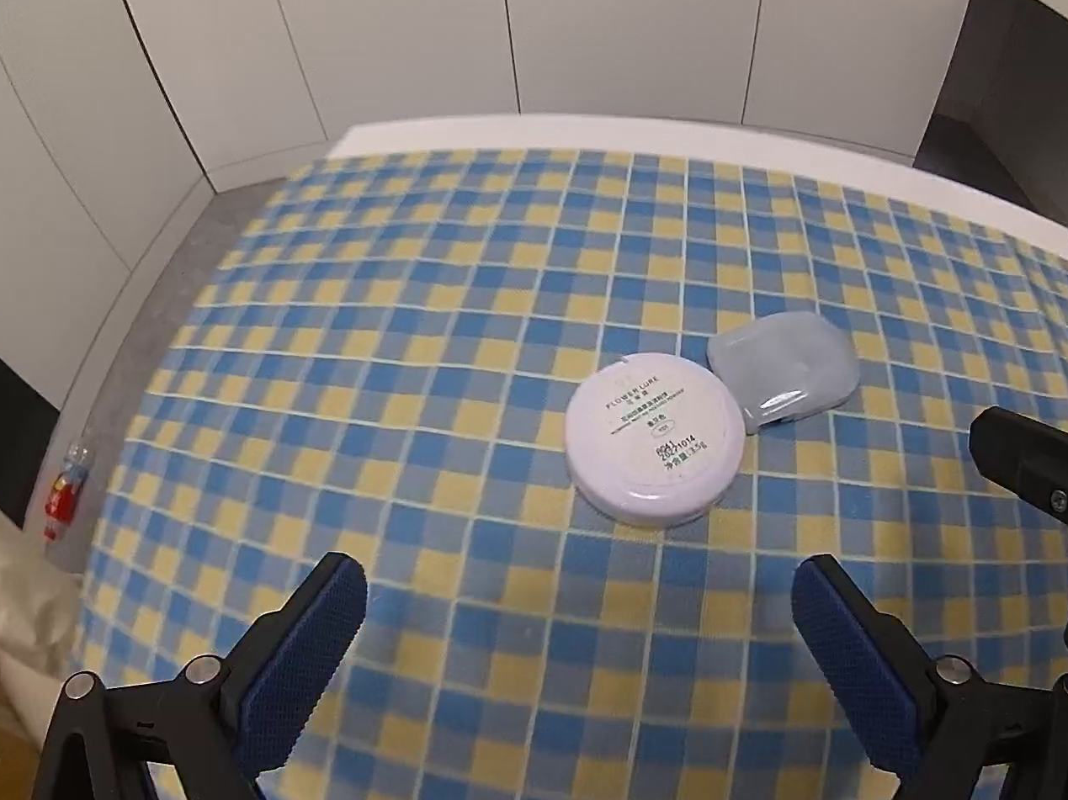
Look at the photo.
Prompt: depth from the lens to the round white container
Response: about 6.0 inches

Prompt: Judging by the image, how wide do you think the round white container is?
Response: about 2.1 inches

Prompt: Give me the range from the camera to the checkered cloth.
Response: about 5.0 inches

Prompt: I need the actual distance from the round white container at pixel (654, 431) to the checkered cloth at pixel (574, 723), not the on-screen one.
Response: about 3.5 inches

